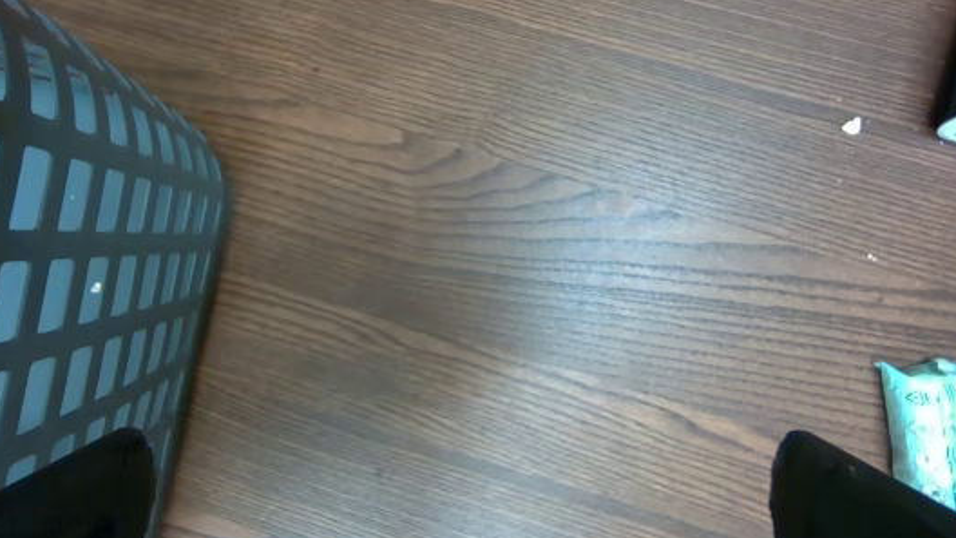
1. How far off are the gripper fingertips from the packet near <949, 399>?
~0.409 m
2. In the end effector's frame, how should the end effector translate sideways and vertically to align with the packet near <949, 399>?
right: 0.306 m; down: 0.166 m
